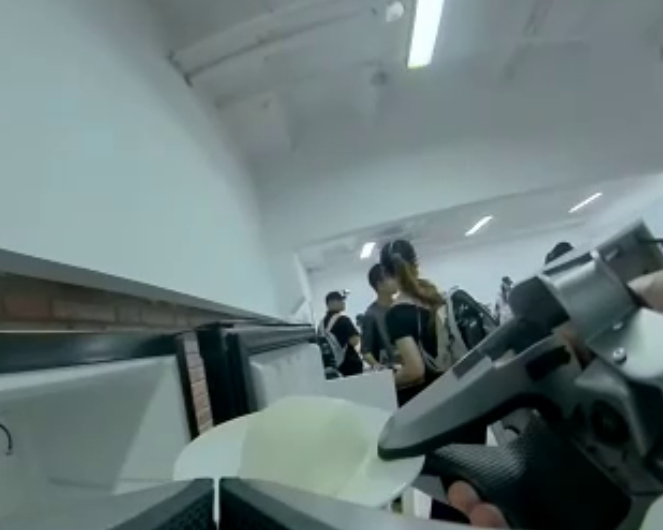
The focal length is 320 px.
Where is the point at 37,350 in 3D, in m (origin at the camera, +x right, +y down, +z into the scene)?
(-0.137, 0.037, 0.108)

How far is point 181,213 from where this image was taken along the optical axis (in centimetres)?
114.0

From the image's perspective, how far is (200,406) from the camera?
0.798 feet

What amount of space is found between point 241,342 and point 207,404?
6.3 centimetres

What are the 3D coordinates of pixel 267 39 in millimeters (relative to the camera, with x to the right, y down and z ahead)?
(-269, -1262, 1675)

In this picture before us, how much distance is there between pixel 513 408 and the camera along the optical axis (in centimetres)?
14.1

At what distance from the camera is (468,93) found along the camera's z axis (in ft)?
10.977

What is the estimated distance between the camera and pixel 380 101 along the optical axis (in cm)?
334.0

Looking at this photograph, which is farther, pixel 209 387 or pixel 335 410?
pixel 209 387

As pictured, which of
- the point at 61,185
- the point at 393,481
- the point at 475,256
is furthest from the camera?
the point at 475,256

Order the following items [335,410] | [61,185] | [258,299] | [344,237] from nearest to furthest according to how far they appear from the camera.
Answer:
1. [335,410]
2. [61,185]
3. [258,299]
4. [344,237]

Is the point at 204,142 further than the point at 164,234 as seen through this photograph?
Yes

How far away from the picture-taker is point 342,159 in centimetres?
328.1

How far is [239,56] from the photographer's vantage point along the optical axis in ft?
5.614

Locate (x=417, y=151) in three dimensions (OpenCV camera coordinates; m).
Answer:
(0.855, -1.097, 3.300)

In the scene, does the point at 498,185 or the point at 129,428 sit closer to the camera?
the point at 129,428

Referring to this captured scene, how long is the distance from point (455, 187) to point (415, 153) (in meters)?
0.498

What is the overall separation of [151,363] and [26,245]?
0.402m

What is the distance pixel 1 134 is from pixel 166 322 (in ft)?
2.704

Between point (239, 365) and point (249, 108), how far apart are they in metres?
2.693

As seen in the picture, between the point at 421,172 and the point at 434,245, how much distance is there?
5.524 feet

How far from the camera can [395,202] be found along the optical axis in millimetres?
3260

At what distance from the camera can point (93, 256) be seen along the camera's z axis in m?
0.554
